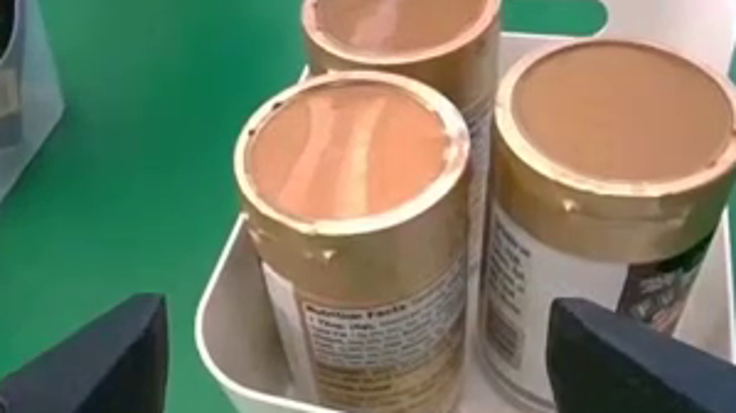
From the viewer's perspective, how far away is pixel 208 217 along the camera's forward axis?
0.34 meters

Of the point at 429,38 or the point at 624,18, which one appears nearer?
the point at 429,38

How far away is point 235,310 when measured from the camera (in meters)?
0.23

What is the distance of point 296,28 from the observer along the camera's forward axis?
1.402 ft

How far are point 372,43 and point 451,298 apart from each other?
0.07 metres

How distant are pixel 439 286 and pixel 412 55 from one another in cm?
6.3

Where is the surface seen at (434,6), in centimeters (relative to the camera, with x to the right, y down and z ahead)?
(1.9, -5.9, 23.9)

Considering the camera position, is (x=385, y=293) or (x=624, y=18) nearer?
(x=385, y=293)

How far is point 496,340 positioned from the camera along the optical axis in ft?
0.83

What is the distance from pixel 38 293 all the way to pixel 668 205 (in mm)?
243

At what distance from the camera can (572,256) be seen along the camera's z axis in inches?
8.00

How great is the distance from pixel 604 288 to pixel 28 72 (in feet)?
0.90

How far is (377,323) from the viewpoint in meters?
0.21

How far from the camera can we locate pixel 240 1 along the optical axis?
44.9 cm

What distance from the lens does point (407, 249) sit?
18.9cm

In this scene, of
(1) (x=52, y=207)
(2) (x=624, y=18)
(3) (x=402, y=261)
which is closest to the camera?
(3) (x=402, y=261)

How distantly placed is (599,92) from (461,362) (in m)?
0.10

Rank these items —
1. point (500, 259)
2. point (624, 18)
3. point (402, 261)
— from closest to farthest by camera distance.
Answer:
point (402, 261) < point (500, 259) < point (624, 18)

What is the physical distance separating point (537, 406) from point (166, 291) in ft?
0.48

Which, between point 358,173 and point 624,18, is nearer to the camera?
point 358,173

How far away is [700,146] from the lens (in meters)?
0.20

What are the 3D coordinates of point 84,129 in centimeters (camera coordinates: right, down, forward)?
(-14.2, -3.9, 38.4)

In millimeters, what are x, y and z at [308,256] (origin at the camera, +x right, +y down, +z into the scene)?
(-15, 12, 189)
